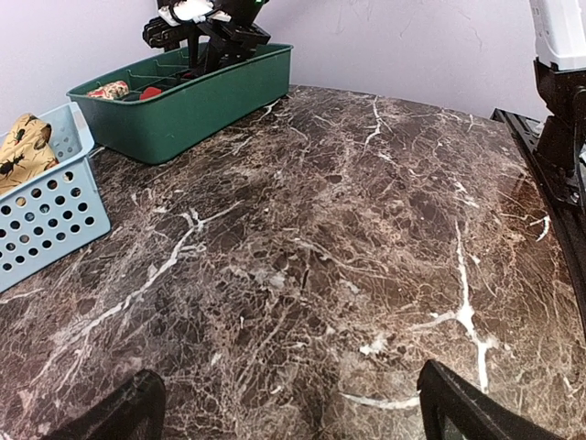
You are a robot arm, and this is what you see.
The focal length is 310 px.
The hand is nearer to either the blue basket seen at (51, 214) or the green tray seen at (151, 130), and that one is the blue basket.
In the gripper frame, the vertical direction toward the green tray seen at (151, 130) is up.
